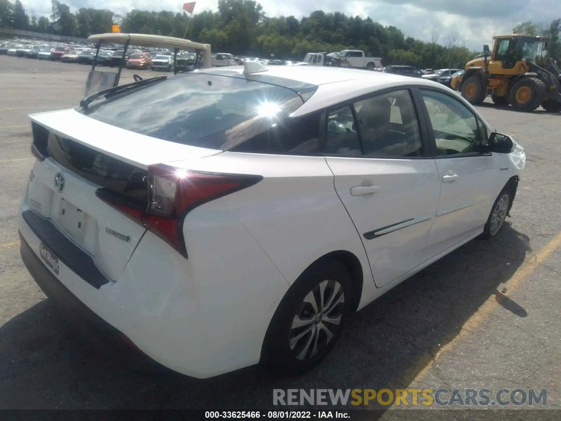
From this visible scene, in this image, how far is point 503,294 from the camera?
13.0 ft

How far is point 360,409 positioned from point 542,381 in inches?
47.0

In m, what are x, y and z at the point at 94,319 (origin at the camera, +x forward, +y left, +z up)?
(2.23, 0.87, -0.51)

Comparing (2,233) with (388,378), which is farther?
(2,233)

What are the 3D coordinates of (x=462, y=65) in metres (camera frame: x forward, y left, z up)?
(72.00, -27.36, 21.74)

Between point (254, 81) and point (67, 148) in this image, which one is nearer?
point (67, 148)

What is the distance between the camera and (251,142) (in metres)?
2.40

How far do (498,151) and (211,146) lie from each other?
117 inches

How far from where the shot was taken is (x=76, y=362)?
2793mm

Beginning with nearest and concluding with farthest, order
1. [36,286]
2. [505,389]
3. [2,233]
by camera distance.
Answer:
[505,389], [36,286], [2,233]

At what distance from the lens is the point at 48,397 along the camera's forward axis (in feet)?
8.26

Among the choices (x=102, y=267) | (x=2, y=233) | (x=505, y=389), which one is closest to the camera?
(x=102, y=267)

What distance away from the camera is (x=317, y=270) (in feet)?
8.33

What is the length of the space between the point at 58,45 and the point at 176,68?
193 ft

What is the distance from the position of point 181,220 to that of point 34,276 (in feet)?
4.24

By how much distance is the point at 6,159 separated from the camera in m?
7.03

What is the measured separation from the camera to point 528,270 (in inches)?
174

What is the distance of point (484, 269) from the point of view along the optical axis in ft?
14.5

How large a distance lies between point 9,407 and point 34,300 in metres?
1.05

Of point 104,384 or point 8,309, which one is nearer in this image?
point 104,384

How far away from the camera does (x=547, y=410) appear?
2703 millimetres

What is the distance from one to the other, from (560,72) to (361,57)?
2810 cm

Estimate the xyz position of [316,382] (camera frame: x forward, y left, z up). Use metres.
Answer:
(2.77, -0.21, -1.00)
